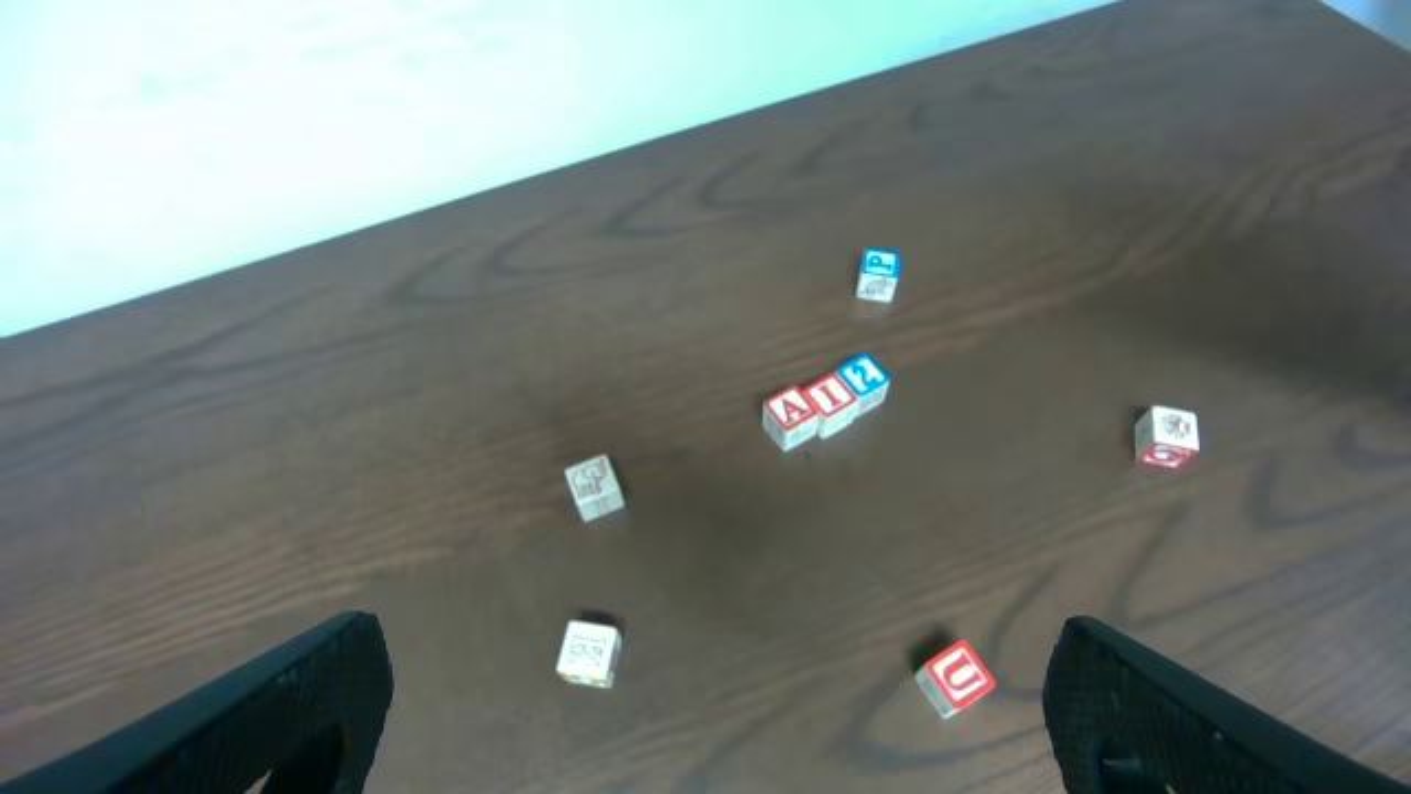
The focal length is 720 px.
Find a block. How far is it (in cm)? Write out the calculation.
Pixel: (1169, 431)
Edges: (1167, 409), (1167, 466)
Apparent span = 466 - 409 = 57 px
Physical span ~ 4.1 cm
Distance from the camera = focal length * physical span / apparent span = 720 * 4.1 / 57 = 51.8 cm
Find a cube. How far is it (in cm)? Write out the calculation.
Pixel: (589, 638)
Edges: (583, 685), (594, 622)
Apparent span = sqrt((594 - 583)**2 + (685 - 622)**2) = 64 px
Physical span ~ 3.6 cm
Distance from the camera = focal length * physical span / apparent span = 720 * 3.6 / 64 = 40.5 cm
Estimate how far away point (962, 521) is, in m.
0.49
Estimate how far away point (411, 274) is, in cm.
63.4
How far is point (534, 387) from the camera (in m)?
0.56
